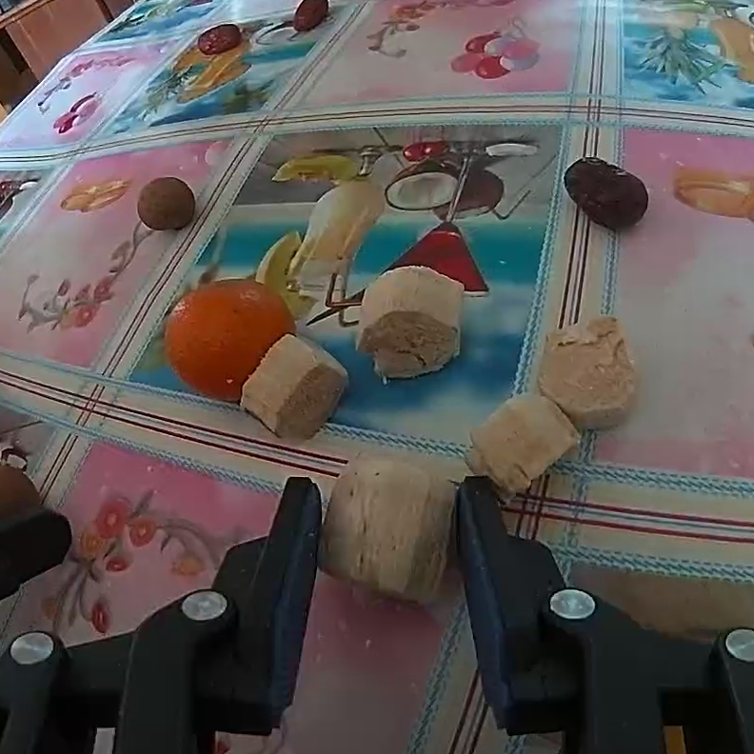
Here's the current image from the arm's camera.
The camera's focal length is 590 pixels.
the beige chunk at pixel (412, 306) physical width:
23 millimeters
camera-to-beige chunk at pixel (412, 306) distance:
135 millimeters
